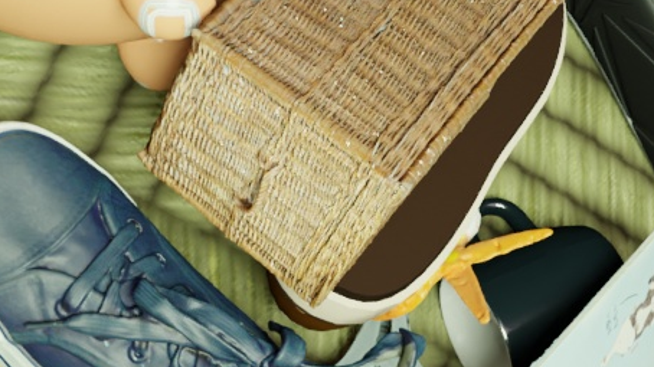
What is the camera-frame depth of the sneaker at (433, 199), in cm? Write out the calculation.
Edge pixels: (281, 309), (564, 43)
Real size across the view ≈ 22.9 cm
Size in pixels = √((564 − 281)² + (309 − 43)²) = 388 px
Focal length ≈ 1320 px
Distance from the camera = focal length × real size ÷ size in pixels = 1320 × 22.9 ÷ 388 = 77.9 cm
